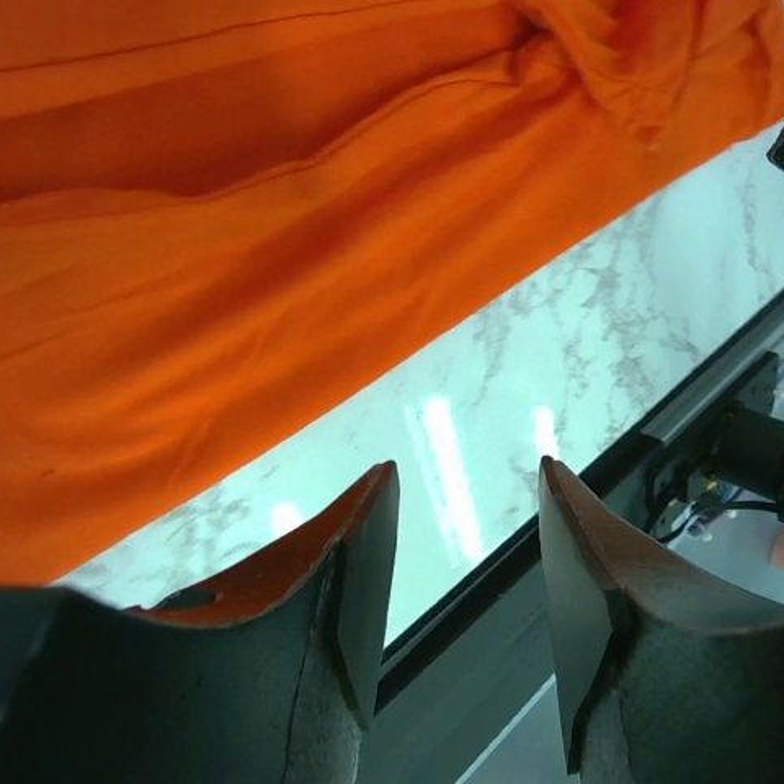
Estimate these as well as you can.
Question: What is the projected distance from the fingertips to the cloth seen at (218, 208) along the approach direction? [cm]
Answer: 7.7 cm

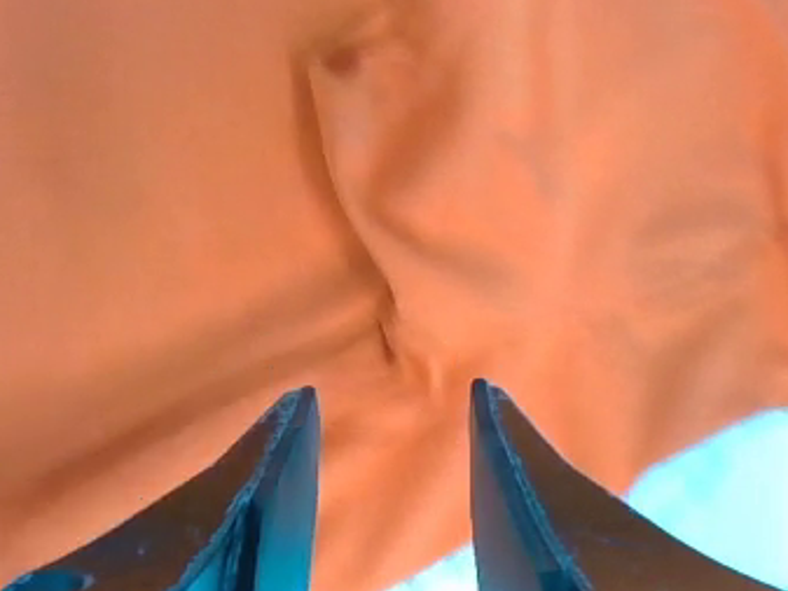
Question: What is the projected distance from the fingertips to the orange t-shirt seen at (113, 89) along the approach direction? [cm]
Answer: 10.3 cm

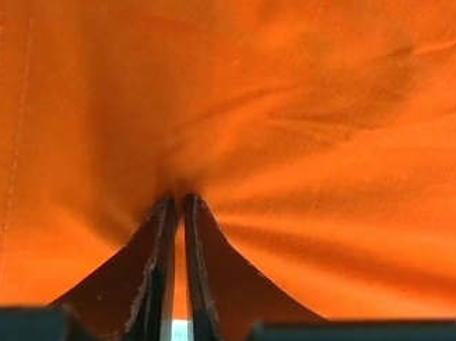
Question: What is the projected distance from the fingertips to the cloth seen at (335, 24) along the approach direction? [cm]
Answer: 1.3 cm

